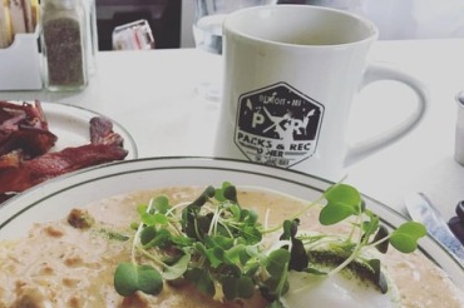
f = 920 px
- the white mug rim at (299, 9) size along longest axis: 0.08 m.
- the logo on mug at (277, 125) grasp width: 0.04 m.
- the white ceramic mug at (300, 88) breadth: 0.11 m.
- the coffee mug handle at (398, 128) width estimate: 0.04 m.
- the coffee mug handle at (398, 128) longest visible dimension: 0.06 m.
